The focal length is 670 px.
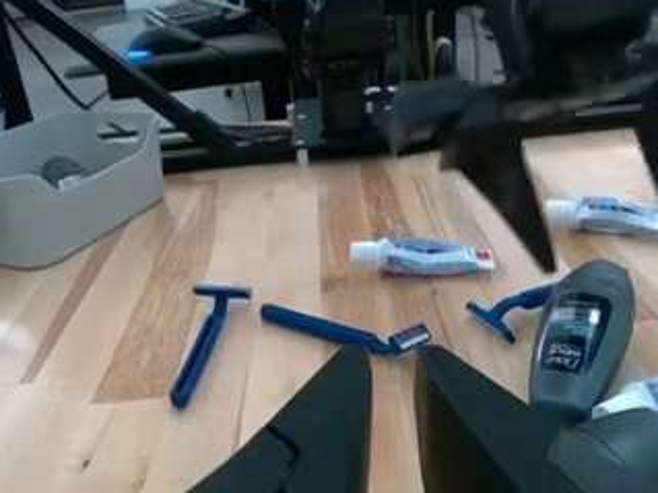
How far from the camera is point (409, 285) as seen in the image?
47.1 centimetres

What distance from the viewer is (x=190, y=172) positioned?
74.9 centimetres

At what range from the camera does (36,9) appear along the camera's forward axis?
68.4 cm

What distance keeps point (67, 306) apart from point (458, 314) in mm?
284

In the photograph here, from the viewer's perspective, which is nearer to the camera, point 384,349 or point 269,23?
point 384,349

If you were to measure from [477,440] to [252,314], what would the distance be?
0.389 meters

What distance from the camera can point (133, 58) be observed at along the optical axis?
1.099 metres

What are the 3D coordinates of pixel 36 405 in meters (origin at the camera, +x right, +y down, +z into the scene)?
(-0.170, 0.092, 0.385)

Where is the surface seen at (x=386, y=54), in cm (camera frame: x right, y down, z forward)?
(6.1, -20.0, 70.2)

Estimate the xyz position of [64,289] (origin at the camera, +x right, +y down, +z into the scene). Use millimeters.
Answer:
(-204, 34, 517)

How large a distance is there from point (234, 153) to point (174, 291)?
0.945 ft

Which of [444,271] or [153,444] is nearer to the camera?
[153,444]

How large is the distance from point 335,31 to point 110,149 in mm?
261

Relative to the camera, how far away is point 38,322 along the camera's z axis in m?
0.474

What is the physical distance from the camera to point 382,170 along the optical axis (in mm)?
694

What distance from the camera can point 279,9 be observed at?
1152 millimetres

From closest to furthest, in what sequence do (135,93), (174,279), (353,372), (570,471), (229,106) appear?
(570,471) < (353,372) < (174,279) < (135,93) < (229,106)

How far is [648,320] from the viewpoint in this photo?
403 mm

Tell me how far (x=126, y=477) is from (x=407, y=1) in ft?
3.496

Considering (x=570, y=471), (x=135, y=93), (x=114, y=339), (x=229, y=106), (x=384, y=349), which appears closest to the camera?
(x=570, y=471)

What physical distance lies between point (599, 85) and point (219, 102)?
904mm

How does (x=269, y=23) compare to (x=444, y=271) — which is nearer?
(x=444, y=271)

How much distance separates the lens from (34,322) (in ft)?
1.556
